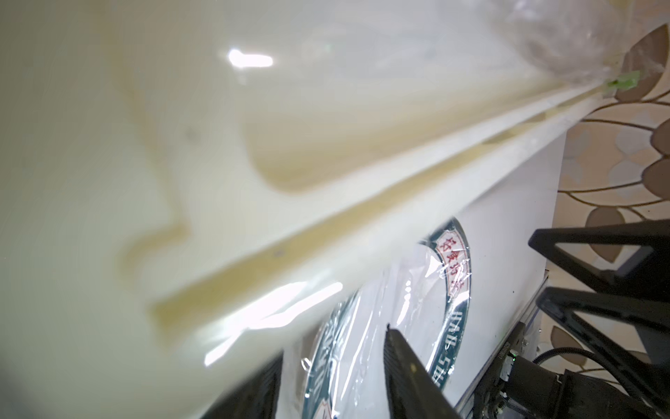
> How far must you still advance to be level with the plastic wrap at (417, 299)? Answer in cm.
About 8 centimeters.
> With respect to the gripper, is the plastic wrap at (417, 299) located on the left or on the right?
I'm going with right.
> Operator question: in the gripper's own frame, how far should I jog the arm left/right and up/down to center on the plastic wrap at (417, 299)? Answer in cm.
Move 7 centimeters to the right and 6 centimeters down.
